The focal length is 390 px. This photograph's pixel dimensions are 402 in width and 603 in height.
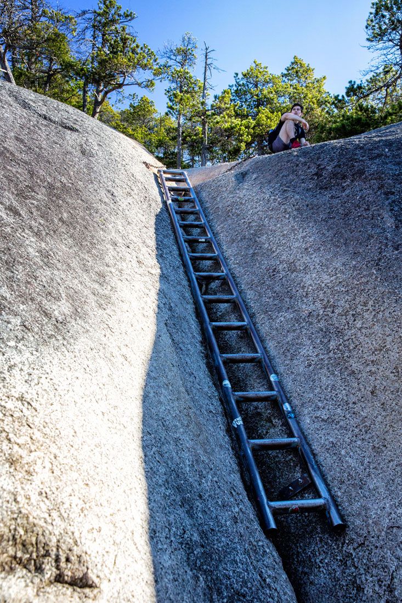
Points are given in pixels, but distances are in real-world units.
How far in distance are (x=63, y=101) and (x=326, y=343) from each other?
96.2 ft

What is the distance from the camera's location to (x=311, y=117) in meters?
31.8

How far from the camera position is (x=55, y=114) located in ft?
29.3

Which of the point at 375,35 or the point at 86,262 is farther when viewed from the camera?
the point at 375,35

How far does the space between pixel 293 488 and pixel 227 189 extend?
7.33m

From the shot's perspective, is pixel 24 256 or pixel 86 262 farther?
pixel 86 262

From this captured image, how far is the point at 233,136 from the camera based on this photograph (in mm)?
28125

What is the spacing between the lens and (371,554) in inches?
142

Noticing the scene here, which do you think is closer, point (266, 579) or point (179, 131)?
point (266, 579)

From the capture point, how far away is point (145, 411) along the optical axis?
392 cm

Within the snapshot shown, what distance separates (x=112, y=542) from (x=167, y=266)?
5181mm

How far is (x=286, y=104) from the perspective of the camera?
109 feet

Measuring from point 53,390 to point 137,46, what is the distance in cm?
2827

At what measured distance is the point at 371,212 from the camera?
6191 millimetres

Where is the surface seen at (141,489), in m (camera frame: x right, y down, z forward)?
(-0.48, 1.51, 3.13)

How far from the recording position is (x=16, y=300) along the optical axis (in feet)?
11.7

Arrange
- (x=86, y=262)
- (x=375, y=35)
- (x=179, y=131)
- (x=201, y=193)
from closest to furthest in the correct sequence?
(x=86, y=262)
(x=201, y=193)
(x=375, y=35)
(x=179, y=131)

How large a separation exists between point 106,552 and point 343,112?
22.1 m

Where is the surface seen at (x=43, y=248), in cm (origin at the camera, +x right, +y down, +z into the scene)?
(-190, -64, 469)

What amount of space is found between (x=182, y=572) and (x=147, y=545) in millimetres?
354

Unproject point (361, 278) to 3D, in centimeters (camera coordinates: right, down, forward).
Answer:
(224, -33, 545)

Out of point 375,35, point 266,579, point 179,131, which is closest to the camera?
point 266,579

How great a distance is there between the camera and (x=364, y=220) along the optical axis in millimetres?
6152
